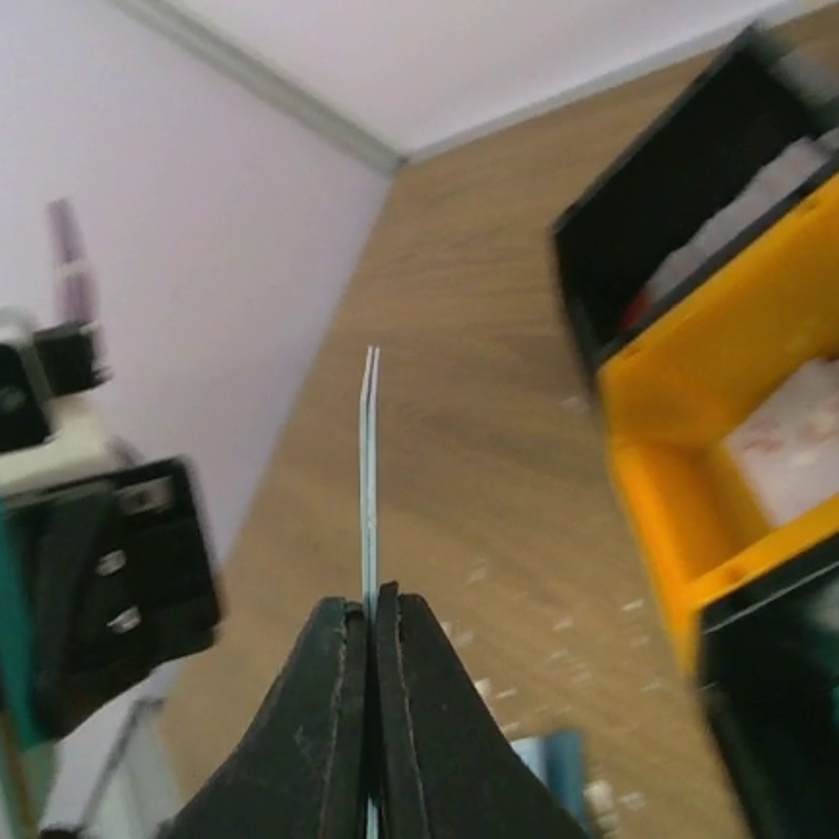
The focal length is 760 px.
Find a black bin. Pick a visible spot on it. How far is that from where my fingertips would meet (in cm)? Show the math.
Where the fingertips would meet: at (373, 637), depth ~ 9.6 cm
Black bin: at (760, 101), depth ~ 37.9 cm
Forward = object depth - fingertip depth = 37.9 - 9.6 = 28.3 cm
Right of the fingertips ~ 19.7 cm
Down from the fingertips ~ -17.2 cm
Distance = sqrt(forward**2 + right**2 + down**2) = sqrt(28.3**2 + 19.7**2 + (-17.2)**2) = 38.5 cm
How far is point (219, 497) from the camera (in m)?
0.901
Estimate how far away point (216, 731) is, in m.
0.701
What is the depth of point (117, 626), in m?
0.245
